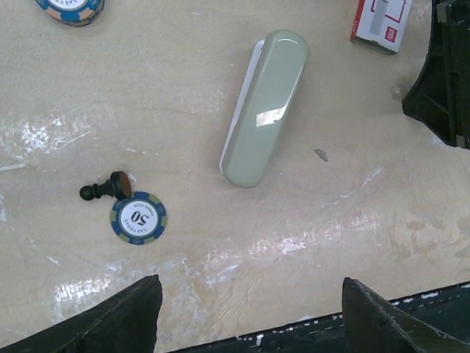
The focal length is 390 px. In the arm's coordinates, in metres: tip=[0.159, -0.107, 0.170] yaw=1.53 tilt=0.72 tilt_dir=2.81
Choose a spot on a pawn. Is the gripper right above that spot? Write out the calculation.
Pawn: pixel (115, 188)
Going straight down, the gripper lands at: (207, 220)
Gap right in the picture ≈ -0.064 m
Gap up in the picture ≈ 0.026 m
Picture right, in the arm's axes = (cos(yaw), sin(yaw)) = (cos(1.53), sin(1.53)) = (0.041, 0.999)
Picture up, in the arm's axes = (-sin(yaw), cos(yaw)) = (-0.999, 0.041)
Move = gap right * picture right + gap up * picture up = -0.064 * (0.041, 0.999) + 0.026 * (-0.999, 0.041) = (-0.029, -0.063) m
New position = tip + move = (0.159, -0.107) + (-0.029, -0.063) = (0.130, -0.170) m
Distance to move = sqrt((-0.029)^2 + (-0.063)^2) = 0.069 m
Lined up (within 0.02 m)? 0.069 >= 0.02, so no
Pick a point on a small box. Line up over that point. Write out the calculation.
Small box: pixel (385, 26)
Going straight down, the gripper lands at: (207, 220)
Gap right in the picture ≈ 0.135 m
Gap up in the picture ≈ 0.149 m
Picture right, in the arm's axes = (cos(yaw), sin(yaw)) = (cos(1.53), sin(1.53)) = (0.041, 0.999)
Picture up, in the arm's axes = (-sin(yaw), cos(yaw)) = (-0.999, 0.041)
Move = gap right * picture right + gap up * picture up = 0.135 * (0.041, 0.999) + 0.149 * (-0.999, 0.041) = (-0.143, 0.141) m
New position = tip + move = (0.159, -0.107) + (-0.143, 0.141) = (0.016, 0.034) m
Distance to move = sqrt((-0.143)^2 + 0.141^2) = 0.201 m
Lined up before the move (within 0.02 m)? 0.201 >= 0.02, so no
